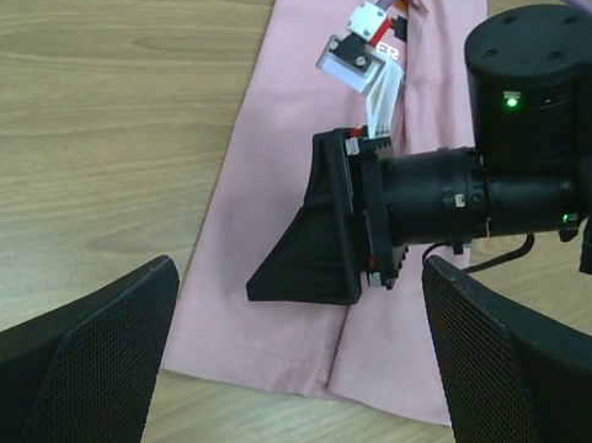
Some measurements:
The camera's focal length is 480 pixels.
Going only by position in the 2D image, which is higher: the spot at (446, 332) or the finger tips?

the finger tips

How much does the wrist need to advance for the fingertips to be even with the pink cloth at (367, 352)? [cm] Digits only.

7.5

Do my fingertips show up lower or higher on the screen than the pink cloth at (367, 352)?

higher

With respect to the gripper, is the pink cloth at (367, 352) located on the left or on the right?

right

